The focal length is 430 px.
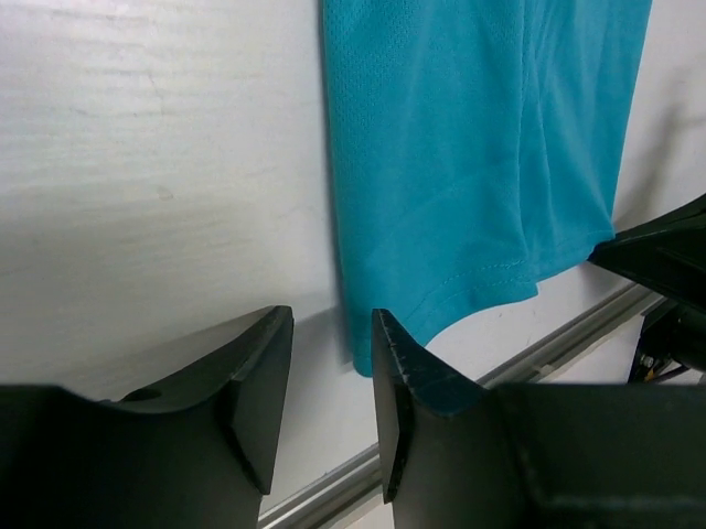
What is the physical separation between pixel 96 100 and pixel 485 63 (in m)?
0.136

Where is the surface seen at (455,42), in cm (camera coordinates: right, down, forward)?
(4.0, -8.2, 15.6)

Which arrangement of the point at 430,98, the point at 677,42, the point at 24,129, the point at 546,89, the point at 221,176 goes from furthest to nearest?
the point at 677,42
the point at 546,89
the point at 430,98
the point at 221,176
the point at 24,129

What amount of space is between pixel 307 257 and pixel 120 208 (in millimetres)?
60

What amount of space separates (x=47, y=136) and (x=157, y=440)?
0.259 feet

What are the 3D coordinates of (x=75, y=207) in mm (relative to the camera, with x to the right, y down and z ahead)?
(-64, -14, 102)

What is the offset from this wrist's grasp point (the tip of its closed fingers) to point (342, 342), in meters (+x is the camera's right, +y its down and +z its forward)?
(0.005, 0.012, 0.020)

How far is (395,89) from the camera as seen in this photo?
0.143 m

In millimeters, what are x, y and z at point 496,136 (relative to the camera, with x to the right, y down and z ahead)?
(63, -55, 180)

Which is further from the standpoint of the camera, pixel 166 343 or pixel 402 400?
pixel 166 343

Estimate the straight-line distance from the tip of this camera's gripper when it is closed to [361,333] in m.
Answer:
0.025

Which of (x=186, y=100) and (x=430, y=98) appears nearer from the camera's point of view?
(x=186, y=100)

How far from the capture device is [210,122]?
4.52 inches

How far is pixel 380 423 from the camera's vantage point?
120 millimetres

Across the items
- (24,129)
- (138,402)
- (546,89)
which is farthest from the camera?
(546,89)

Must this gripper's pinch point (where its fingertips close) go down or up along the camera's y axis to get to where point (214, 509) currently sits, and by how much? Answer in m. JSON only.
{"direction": "down", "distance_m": 0.026}

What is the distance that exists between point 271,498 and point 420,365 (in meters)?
0.115

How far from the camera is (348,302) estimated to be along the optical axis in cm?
16.3

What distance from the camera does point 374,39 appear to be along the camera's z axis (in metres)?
0.132

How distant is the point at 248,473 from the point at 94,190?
76 millimetres

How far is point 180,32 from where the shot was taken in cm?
10.4

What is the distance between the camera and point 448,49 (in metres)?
0.156

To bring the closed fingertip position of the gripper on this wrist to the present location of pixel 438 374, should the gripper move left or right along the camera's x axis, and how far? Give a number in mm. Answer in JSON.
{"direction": "right", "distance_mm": 24}

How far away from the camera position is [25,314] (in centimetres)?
10.2

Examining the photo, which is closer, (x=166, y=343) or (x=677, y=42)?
(x=166, y=343)

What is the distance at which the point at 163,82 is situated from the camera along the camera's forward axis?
0.105m

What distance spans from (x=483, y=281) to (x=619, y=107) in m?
0.137
